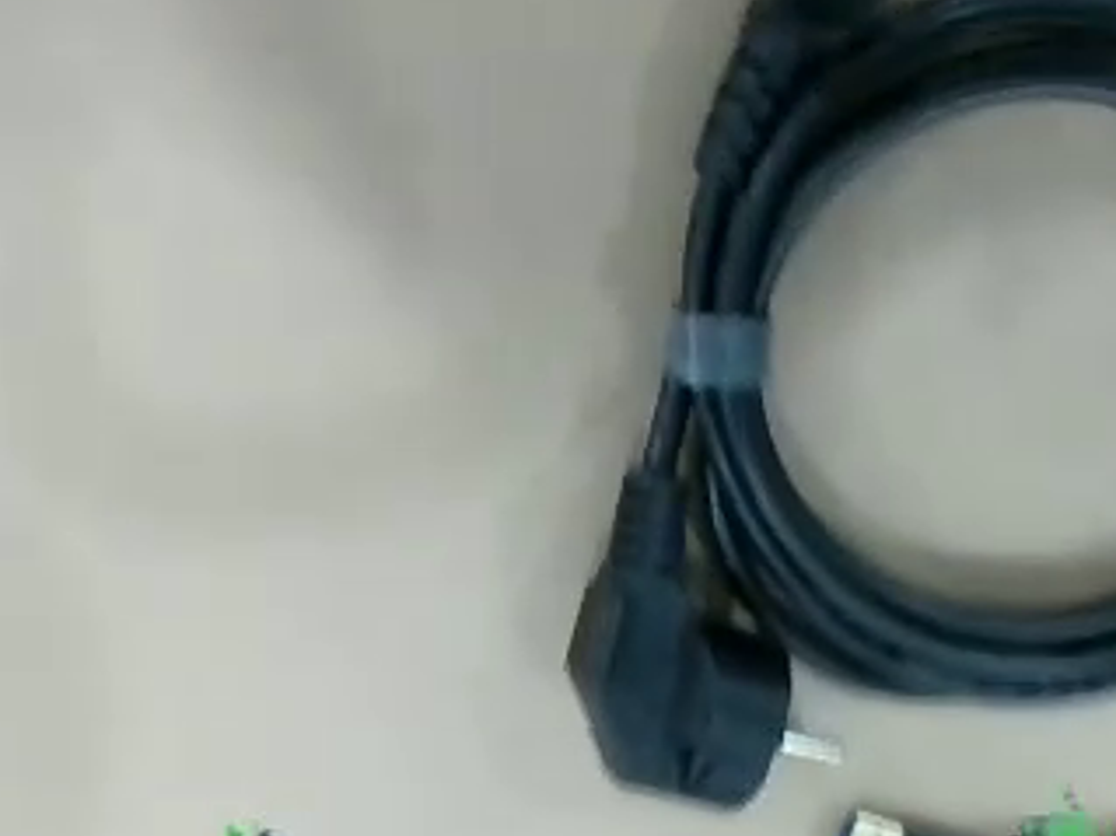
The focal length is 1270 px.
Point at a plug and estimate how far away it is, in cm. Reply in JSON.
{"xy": [683, 694], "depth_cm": 23.3}
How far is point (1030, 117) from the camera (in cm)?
23.6
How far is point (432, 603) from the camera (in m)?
0.25
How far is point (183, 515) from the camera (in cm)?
24.3
